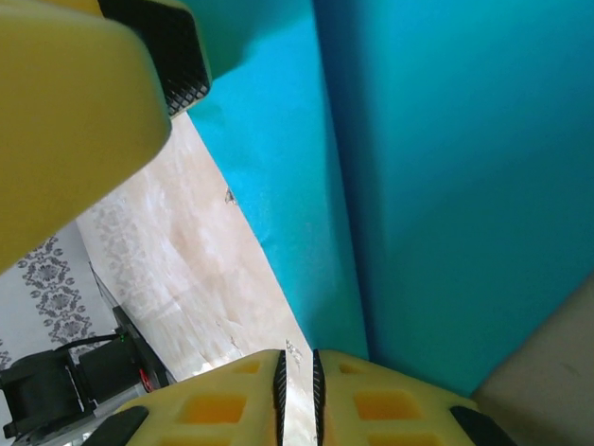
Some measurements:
Of the spot at pixel (196, 251) and the spot at pixel (82, 240), the one nearer the lens is the spot at pixel (196, 251).
A straight line from the spot at pixel (82, 240) to the spot at pixel (584, 114) would be 78 cm long.
Of the spot at pixel (584, 114) and the spot at pixel (113, 303), the lower depth value goes to the spot at pixel (584, 114).
Along the camera's viewing axis, the spot at pixel (217, 117) is 8 cm out.
